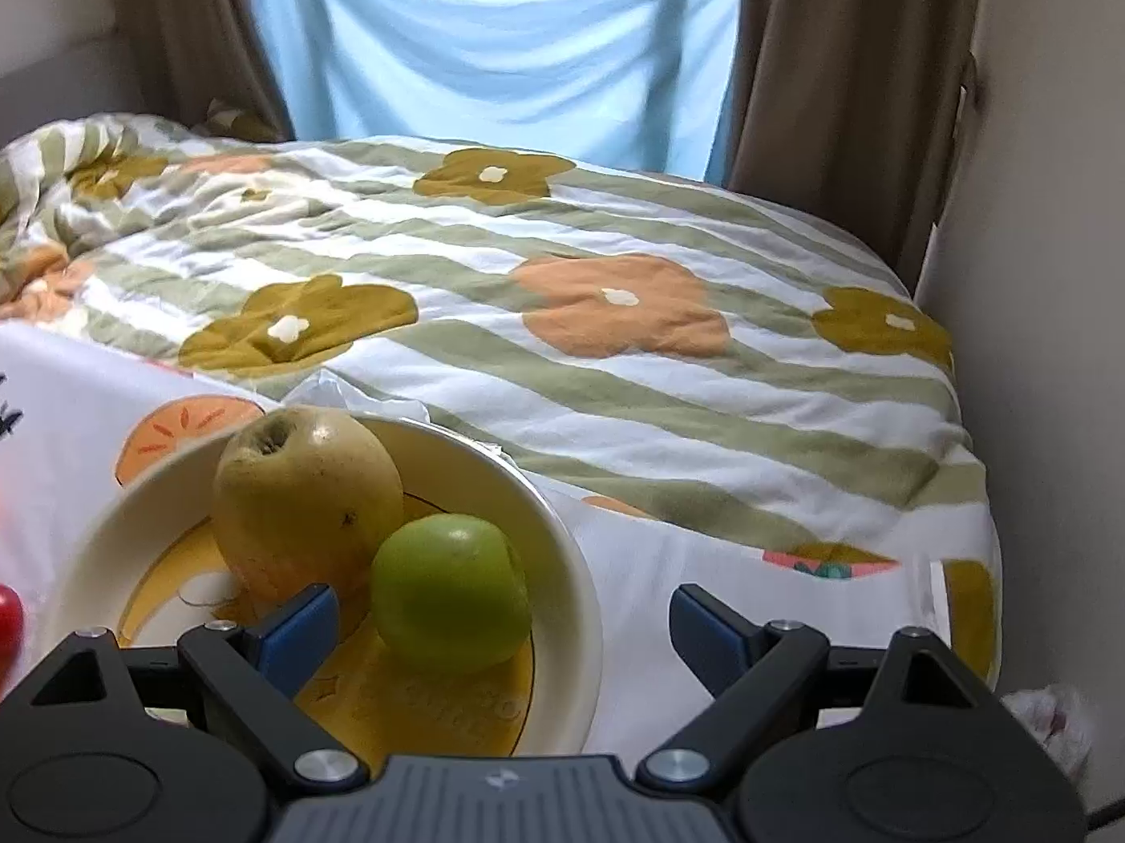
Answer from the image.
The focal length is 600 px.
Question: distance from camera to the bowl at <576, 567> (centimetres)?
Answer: About 19.8 centimetres

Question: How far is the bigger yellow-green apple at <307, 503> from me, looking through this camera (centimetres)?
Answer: About 18.6 centimetres

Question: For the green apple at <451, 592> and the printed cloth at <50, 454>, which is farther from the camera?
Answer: The printed cloth

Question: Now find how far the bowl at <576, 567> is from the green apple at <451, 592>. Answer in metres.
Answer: About 0.047 metres

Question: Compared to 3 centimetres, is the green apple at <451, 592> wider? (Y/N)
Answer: Y

